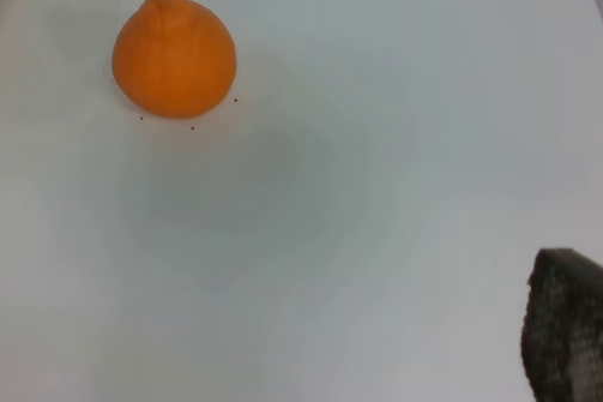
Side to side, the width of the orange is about 8.1 centimeters.
